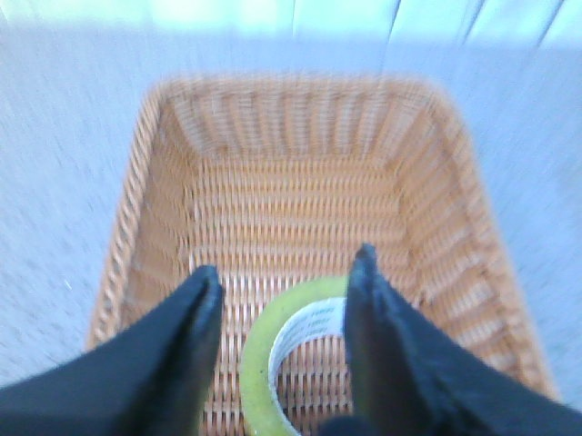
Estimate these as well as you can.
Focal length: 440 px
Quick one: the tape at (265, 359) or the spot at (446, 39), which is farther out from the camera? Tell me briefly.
I'd go with the spot at (446, 39).
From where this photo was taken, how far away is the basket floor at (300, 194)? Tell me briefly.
Its depth is about 37.5 centimeters.
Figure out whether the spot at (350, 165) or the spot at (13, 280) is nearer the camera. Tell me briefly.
Going with the spot at (13, 280).
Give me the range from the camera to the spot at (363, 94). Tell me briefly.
Approximately 36.9 centimeters.
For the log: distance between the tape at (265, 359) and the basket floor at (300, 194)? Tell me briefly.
16.3 centimeters
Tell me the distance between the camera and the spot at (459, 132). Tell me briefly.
Around 34.9 centimeters.
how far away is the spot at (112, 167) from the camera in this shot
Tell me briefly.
Around 39.6 centimeters.
